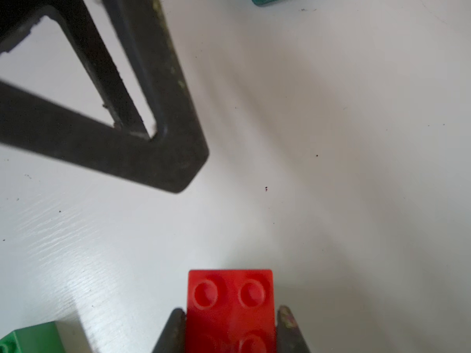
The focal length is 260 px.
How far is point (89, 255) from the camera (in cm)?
20.7
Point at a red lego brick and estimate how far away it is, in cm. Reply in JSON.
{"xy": [231, 350], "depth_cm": 8.3}
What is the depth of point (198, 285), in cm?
8.9
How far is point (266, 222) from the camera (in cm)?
21.9
